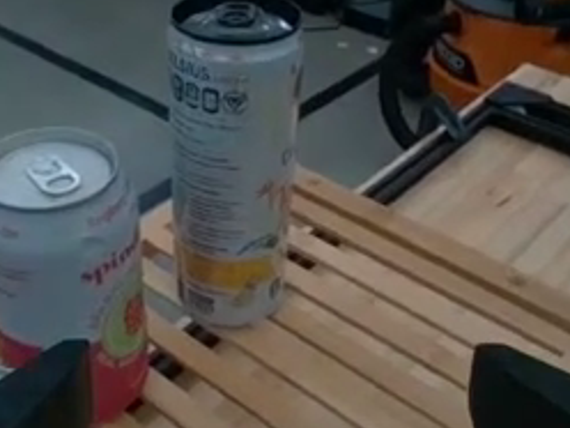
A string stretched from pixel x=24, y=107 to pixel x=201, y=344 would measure 239.5 cm.
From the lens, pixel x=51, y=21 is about 313.1 cm away.
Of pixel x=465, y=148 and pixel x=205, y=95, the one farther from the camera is pixel x=465, y=148.
